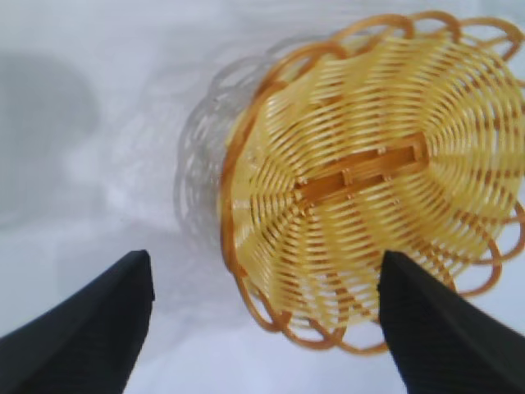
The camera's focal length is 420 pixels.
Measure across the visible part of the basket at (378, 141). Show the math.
Physical size ≈ 17.2 cm
Edges: (372, 17), (372, 353)
Size in the image = 353 - 17 = 336 px
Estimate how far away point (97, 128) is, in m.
0.17
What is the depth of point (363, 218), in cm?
15.1
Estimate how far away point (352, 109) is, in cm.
14.2
